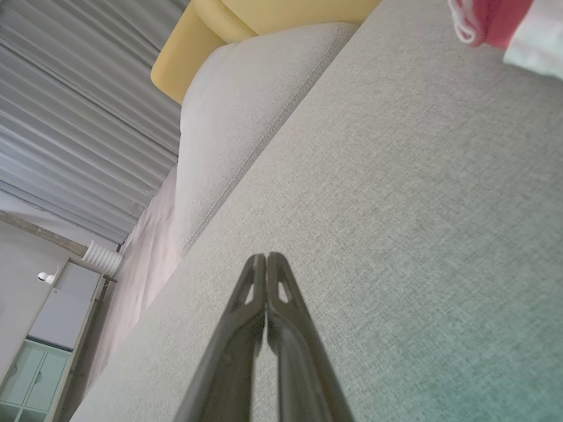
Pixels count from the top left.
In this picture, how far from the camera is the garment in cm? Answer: 12.5 cm from the camera.
